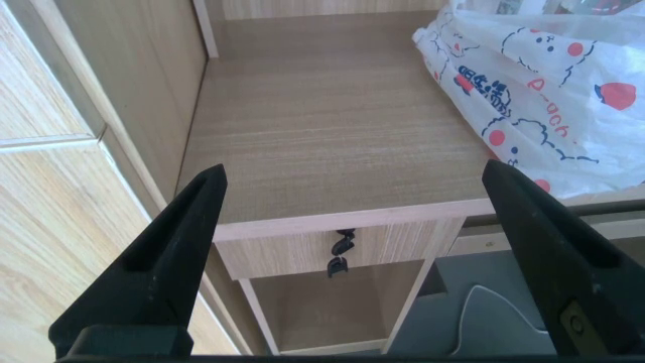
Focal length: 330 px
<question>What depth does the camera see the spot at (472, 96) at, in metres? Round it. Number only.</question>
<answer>0.38</answer>
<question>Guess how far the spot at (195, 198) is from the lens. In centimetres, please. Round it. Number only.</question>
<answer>11</answer>
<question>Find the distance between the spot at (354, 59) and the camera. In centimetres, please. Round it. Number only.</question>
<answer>52</answer>
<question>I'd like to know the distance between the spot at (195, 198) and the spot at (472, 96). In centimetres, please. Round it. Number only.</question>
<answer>36</answer>
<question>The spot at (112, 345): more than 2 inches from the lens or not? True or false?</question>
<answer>true</answer>
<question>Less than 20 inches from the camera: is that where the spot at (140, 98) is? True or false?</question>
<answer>true</answer>
